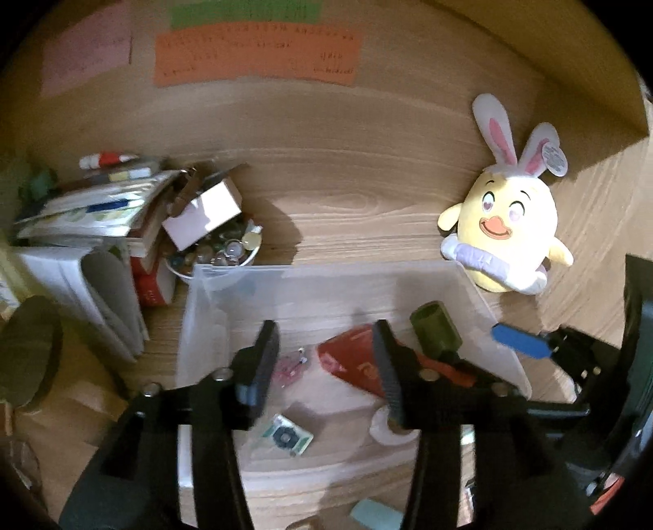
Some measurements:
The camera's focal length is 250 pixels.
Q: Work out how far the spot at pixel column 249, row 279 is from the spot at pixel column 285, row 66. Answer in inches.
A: My estimate is 8.3 inches.
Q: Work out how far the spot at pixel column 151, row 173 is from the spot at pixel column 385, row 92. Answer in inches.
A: My estimate is 10.2 inches.
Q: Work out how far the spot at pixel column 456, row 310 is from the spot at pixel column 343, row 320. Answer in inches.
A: My estimate is 4.9 inches.
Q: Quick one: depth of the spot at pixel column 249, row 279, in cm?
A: 20.2 centimeters from the camera.
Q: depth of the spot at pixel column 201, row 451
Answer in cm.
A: 4.5 centimeters or so.
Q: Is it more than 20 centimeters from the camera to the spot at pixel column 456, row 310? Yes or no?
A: yes
